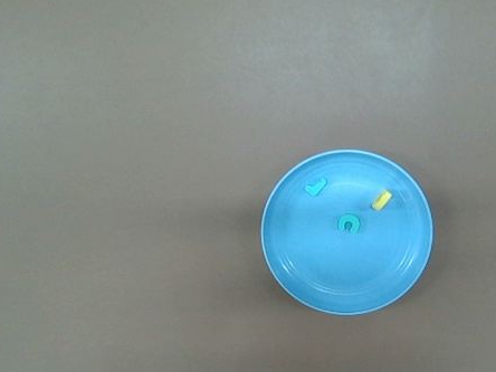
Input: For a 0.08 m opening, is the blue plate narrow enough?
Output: No.
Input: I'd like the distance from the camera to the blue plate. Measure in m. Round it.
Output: About 0.53 m.
